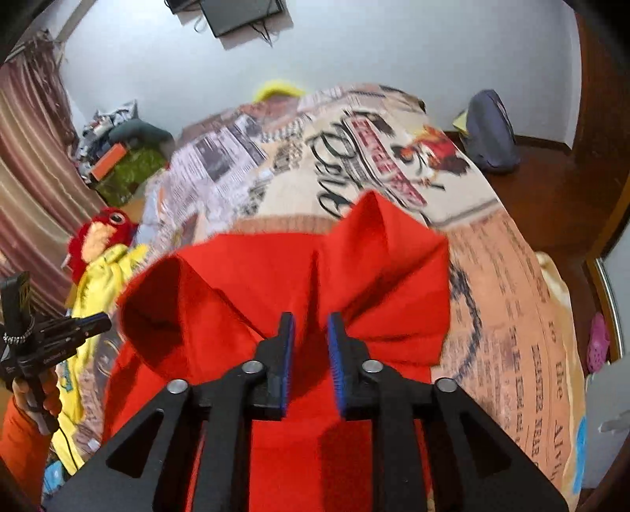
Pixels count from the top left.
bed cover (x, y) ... (512, 275)
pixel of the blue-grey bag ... (490, 133)
